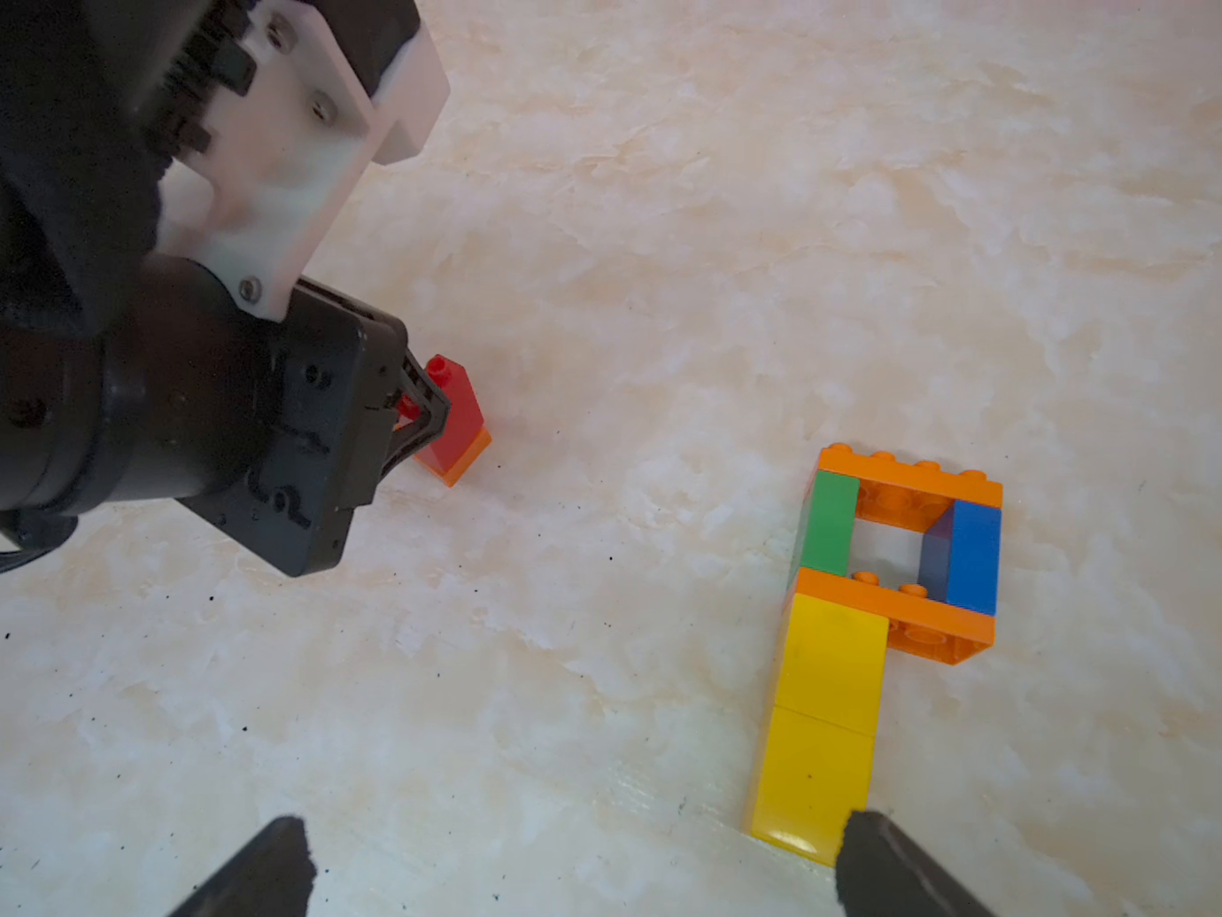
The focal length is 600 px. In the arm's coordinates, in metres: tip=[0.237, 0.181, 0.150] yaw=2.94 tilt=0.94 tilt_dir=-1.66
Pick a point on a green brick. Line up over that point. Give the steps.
Green brick: at (827, 511)
Going straight down, the gripper lands at: (629, 845)
Error right in the image ~ 0.082 m
Error up in the image ~ 0.105 m
Image right, in the arm's axes = (cos(yaw), sin(yaw)) = (cos(2.94), sin(2.94)) = (-0.980, 0.200)
Image up, in the arm's axes = (-sin(yaw), cos(yaw)) = (-0.200, -0.980)
Move = error right * image right + error up * image up = 0.082 * (-0.980, 0.200) + 0.105 * (-0.200, -0.980) = (-0.101, -0.086) m
New position = tip + move = (0.237, 0.181) + (-0.101, -0.086) = (0.136, 0.095) m
Distance to move = sqrt((-0.101)**2 + (-0.086)**2) = 0.133 m
Lined up before moving (within 0.02 m)? 0.133 >= 0.02, so no
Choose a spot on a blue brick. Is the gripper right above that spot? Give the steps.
Blue brick: at (963, 540)
Going straight down, the gripper lands at: (629, 845)
Error right in the image ~ 0.125 m
Error up in the image ~ 0.091 m
Image right, in the arm's axes = (cos(yaw), sin(yaw)) = (cos(2.94), sin(2.94)) = (-0.980, 0.200)
Image up, in the arm's axes = (-sin(yaw), cos(yaw)) = (-0.200, -0.980)
Move = error right * image right + error up * image up = 0.125 * (-0.980, 0.200) + 0.091 * (-0.200, -0.980) = (-0.141, -0.064) m
New position = tip + move = (0.237, 0.181) + (-0.141, -0.064) = (0.096, 0.117) m
Distance to move = sqrt((-0.141)**2 + (-0.064)**2) = 0.155 m
Lined up (within 0.02 m)? 0.155 >= 0.02, so no
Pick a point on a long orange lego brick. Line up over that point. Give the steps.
Long orange lego brick: at (946, 633)
Going straight down, the gripper lands at: (629, 845)
Error right in the image ~ 0.111 m
Error up in the image ~ 0.060 m
Image right, in the arm's axes = (cos(yaw), sin(yaw)) = (cos(2.94), sin(2.94)) = (-0.980, 0.200)
Image up, in the arm's axes = (-sin(yaw), cos(yaw)) = (-0.200, -0.980)
Move = error right * image right + error up * image up = 0.111 * (-0.980, 0.200) + 0.060 * (-0.200, -0.980) = (-0.121, -0.037) m
New position = tip + move = (0.237, 0.181) + (-0.121, -0.037) = (0.116, 0.144) m
Distance to move = sqrt((-0.121)**2 + (-0.037)**2) = 0.127 m
Lined up before moving (within 0.02 m)? 0.127 >= 0.02, so no
